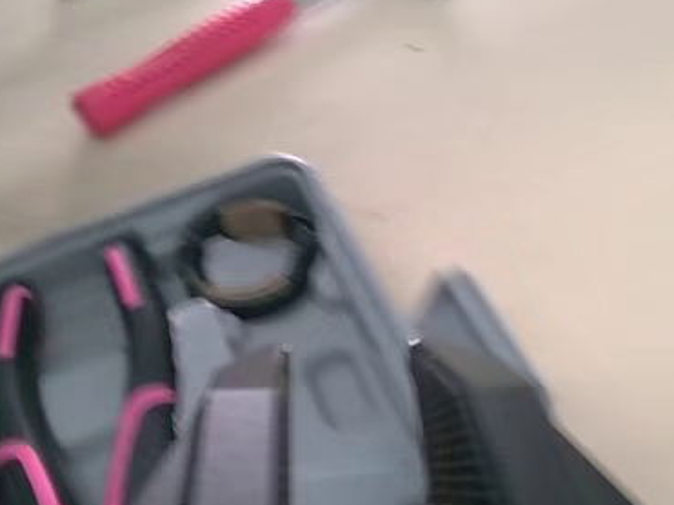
Of the spot at (482, 82) and the spot at (656, 460), the one farther from the camera is the spot at (482, 82).
The spot at (51, 186) has a depth from the camera of 273 mm.
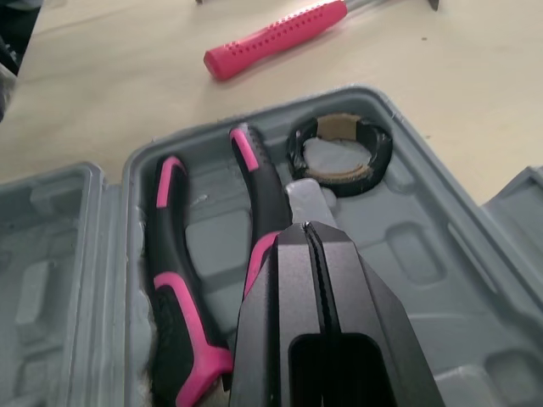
Of the spot at (174, 182) and the spot at (251, 314), the one farther from the camera is the spot at (174, 182).
The spot at (145, 238) has a depth from the camera of 128 mm.
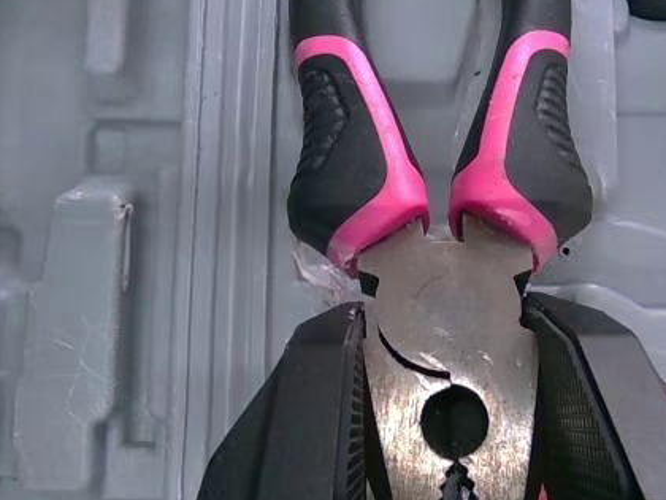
Of the spot at (333, 111) and the spot at (208, 397), the one farther from the camera is the spot at (208, 397).
The spot at (140, 192) has a depth from the camera of 150 mm.
